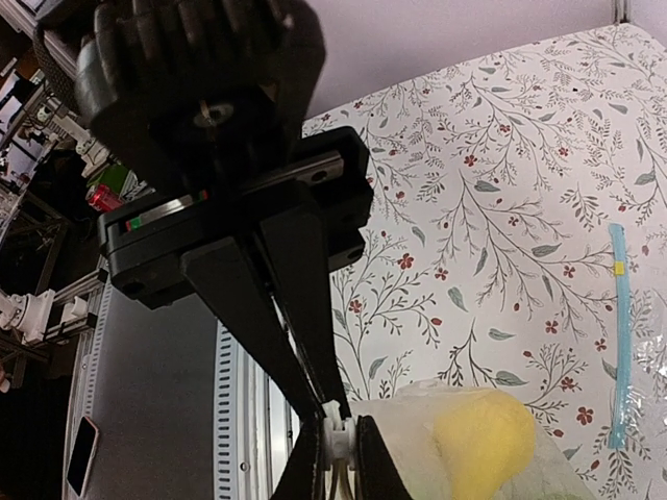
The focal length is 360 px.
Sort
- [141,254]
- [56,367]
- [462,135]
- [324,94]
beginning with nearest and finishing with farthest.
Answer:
[141,254]
[462,135]
[324,94]
[56,367]

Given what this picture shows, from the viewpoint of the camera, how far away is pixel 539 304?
31.1 centimetres

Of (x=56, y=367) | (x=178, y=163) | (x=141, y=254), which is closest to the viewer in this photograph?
(x=178, y=163)

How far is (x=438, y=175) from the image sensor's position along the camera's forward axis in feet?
1.460

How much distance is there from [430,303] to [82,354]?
2.335 feet

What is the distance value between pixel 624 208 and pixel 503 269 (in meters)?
0.168

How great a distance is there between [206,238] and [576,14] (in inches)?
30.89

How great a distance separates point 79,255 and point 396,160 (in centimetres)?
340.6

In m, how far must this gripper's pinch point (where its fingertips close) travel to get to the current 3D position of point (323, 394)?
0.012

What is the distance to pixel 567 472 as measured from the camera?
0.219 m

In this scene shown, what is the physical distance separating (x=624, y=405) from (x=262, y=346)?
1.083 feet

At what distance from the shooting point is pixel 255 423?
37.7 cm

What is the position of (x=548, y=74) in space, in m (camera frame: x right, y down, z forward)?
(0.338, -0.275, 0.446)

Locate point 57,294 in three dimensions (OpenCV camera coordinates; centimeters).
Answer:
(-77.0, 12.7, 77.5)

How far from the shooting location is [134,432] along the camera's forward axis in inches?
17.60

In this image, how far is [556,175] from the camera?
368 millimetres

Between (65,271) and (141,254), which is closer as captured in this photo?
(141,254)

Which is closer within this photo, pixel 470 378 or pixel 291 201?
pixel 291 201

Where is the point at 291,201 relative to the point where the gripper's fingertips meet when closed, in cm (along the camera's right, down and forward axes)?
(-1.5, -6.7, 1.5)

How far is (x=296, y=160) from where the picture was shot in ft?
0.394

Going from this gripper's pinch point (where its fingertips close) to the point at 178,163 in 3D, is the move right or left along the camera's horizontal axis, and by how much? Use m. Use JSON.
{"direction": "left", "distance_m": 0.033}

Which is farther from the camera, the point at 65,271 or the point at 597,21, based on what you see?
the point at 65,271

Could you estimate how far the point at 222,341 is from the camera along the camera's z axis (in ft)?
1.513

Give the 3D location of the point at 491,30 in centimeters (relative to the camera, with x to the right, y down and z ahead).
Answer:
(28.9, -40.3, 53.0)

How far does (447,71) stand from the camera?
0.543m

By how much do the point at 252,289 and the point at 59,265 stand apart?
12.637ft

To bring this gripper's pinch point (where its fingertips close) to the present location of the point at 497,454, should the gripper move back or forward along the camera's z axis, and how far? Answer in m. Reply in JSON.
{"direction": "forward", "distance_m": 0.079}
